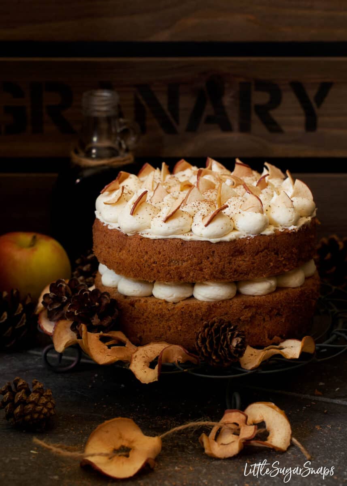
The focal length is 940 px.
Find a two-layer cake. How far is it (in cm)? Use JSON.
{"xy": [208, 252], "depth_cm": 81.2}
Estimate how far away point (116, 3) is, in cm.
114.2
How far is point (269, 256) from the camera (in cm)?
82.5
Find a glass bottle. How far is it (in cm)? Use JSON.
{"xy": [92, 168], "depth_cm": 108.1}
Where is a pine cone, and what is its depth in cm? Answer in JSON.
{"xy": [92, 311], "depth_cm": 83.3}
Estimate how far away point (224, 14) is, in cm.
114.3
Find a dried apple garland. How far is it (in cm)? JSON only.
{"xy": [142, 450], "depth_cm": 73.2}
